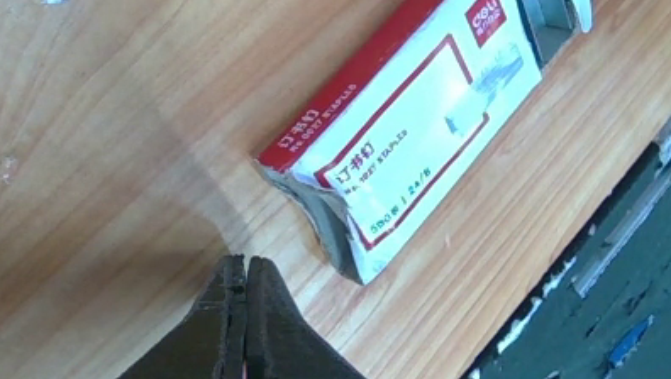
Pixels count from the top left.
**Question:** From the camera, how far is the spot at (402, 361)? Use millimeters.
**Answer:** 201 millimeters

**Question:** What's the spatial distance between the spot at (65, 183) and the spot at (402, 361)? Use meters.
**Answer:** 0.113 meters

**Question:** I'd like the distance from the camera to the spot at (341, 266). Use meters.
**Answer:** 0.166 meters

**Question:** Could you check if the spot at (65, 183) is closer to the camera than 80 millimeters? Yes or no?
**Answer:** No

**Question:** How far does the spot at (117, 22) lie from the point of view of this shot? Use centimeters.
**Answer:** 11.9 centimeters

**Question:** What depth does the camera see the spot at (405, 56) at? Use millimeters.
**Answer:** 150 millimeters

